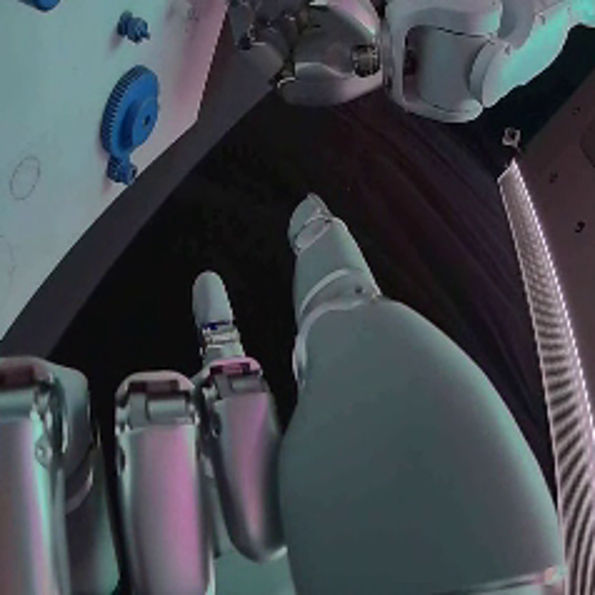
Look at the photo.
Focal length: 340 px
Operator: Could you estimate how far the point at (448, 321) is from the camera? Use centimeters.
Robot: around 117.3 centimeters
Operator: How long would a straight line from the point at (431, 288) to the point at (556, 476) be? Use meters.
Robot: around 0.900 meters
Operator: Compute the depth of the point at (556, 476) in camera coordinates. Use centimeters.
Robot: around 112.5 centimeters
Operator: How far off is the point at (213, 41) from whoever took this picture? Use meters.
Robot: around 0.311 meters
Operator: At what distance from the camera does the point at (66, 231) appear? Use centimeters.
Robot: around 22.4 centimeters
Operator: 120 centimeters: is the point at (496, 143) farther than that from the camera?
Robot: yes
